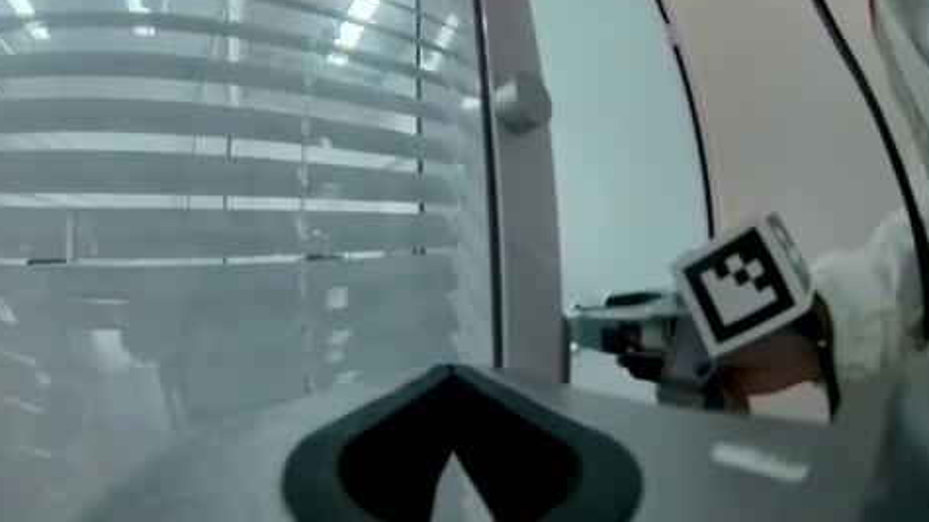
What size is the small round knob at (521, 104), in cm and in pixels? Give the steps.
Physical size ≈ 2.7 cm
Edge pixels: (512, 76), (531, 132)
Size in pixels = sqrt((531 - 512)^2 + (132 - 76)^2) = 59 px
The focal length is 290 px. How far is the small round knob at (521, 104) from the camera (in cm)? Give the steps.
Depth = focal length * physical size / size in pixels = 290 * 2.7 / 59 = 13.3 cm
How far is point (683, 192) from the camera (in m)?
0.625
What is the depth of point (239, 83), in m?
0.087
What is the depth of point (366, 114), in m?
0.110
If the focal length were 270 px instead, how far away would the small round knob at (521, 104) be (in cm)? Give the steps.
Depth = focal length * physical size / size in pixels = 270 * 2.7 / 59 = 12.4 cm
